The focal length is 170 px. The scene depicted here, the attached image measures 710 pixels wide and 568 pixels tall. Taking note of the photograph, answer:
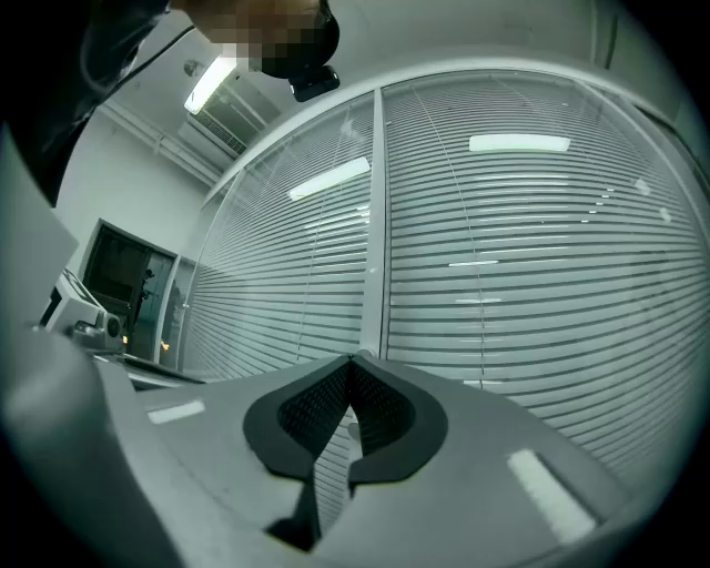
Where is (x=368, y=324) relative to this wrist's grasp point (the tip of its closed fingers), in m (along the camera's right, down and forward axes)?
(0.028, 0.017, 0.156)

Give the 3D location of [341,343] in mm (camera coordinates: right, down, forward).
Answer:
(-28, 120, 309)

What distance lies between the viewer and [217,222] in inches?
35.65

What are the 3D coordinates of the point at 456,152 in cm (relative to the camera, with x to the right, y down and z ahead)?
(24.4, -31.2, 31.2)

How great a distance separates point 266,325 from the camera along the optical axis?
41.1cm

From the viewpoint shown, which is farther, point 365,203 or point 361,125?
point 361,125

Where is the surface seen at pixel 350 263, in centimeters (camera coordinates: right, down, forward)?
(-1.2, -3.6, 35.3)

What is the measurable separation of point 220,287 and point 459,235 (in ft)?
2.771

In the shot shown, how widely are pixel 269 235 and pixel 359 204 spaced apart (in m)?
0.343

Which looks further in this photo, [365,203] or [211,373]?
[211,373]

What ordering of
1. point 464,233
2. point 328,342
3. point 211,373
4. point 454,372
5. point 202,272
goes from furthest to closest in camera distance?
1. point 202,272
2. point 211,373
3. point 328,342
4. point 464,233
5. point 454,372

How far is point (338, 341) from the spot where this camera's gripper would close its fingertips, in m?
0.216

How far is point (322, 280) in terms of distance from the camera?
0.373m

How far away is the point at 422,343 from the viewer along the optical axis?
9.66 inches

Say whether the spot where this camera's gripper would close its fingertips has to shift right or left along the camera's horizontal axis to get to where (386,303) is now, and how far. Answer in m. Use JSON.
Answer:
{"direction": "right", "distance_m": 0.059}

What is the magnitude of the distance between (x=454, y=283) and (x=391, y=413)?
0.243 meters

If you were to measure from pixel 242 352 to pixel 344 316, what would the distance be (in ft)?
1.200

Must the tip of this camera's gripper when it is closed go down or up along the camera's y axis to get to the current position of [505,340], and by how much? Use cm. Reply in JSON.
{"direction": "down", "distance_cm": 3.4}

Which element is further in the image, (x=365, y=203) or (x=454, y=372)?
(x=365, y=203)

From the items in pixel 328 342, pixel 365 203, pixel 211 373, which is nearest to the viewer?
pixel 328 342

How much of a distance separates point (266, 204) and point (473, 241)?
0.730 metres

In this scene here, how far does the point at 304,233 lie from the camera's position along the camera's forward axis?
0.451 metres

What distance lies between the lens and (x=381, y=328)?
25.4cm

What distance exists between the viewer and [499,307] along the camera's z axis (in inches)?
8.12

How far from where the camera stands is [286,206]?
0.541 meters

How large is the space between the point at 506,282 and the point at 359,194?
14.54 inches

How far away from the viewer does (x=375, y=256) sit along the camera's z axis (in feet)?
0.968
